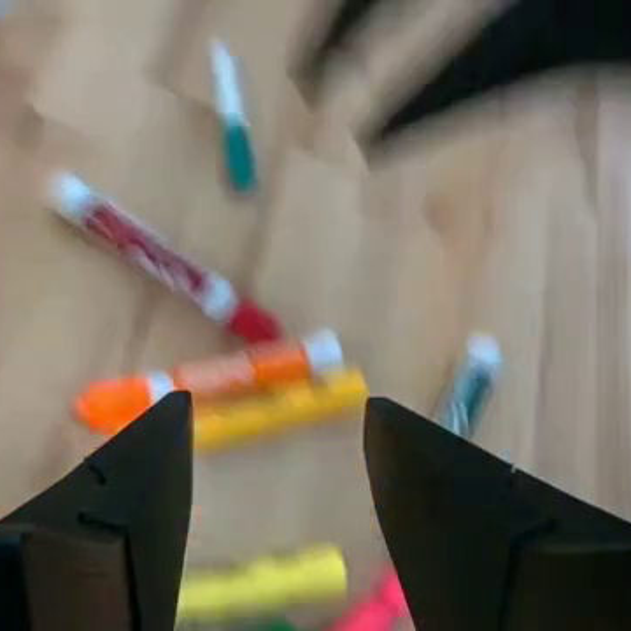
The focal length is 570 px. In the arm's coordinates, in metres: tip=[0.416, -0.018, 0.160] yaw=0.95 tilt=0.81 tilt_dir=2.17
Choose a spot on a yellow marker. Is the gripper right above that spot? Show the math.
Yellow marker: pixel (274, 584)
Where the gripper would land: (140, 494)
Error right in the picture ≈ 0.055 m
Error up in the picture ≈ -0.034 m
Picture right, in the arm's axes = (cos(yaw), sin(yaw)) = (cos(0.95), sin(0.95)) = (0.582, 0.813)
Picture up, in the arm's axes = (-sin(yaw), cos(yaw)) = (-0.813, 0.582)
Move = error right * picture right + error up * picture up = 0.055 * (0.582, 0.813) + (-0.034) * (-0.813, 0.582) = (0.060, 0.025) m
Target = tip + move = (0.416, -0.018) + (0.060, 0.025) = (0.476, 0.007) m
Distance to move = sqrt(0.060^2 + 0.025^2) = 0.065 m
Lined up (within 0.02 m)? 0.065 >= 0.02, so no
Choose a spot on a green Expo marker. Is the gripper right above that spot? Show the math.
Green Expo marker: pixel (226, 93)
Where the gripper would land: (140, 494)
Error right in the picture ≈ 0.027 m
Error up in the picture ≈ 0.203 m
Picture right, in the arm's axes = (cos(yaw), sin(yaw)) = (cos(0.95), sin(0.95)) = (0.582, 0.813)
Picture up, in the arm's axes = (-sin(yaw), cos(yaw)) = (-0.813, 0.582)
Move = error right * picture right + error up * picture up = 0.027 * (0.582, 0.813) + 0.203 * (-0.813, 0.582) = (-0.149, 0.140) m
Target = tip + move = (0.416, -0.018) + (-0.149, 0.140) = (0.267, 0.122) m
Distance to move = sqrt((-0.149)^2 + 0.140^2) = 0.204 m
Lined up (within 0.02 m)? 0.204 >= 0.02, so no
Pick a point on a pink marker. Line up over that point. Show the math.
Pink marker: pixel (86, 209)
Where the gripper would land: (140, 494)
Error right in the picture ≈ -0.037 m
Error up in the picture ≈ 0.116 m
Picture right, in the arm's axes = (cos(yaw), sin(yaw)) = (cos(0.95), sin(0.95)) = (0.582, 0.813)
Picture up, in the arm's axes = (-sin(yaw), cos(yaw)) = (-0.813, 0.582)
Move = error right * picture right + error up * picture up = -0.037 * (0.582, 0.813) + 0.116 * (-0.813, 0.582) = (-0.116, 0.037) m
Target = tip + move = (0.416, -0.018) + (-0.116, 0.037) = (0.300, 0.019) m
Distance to move = sqrt((-0.116)^2 + 0.037^2) = 0.122 m
Lined up before moving (within 0.02 m)? 0.122 >= 0.02, so no
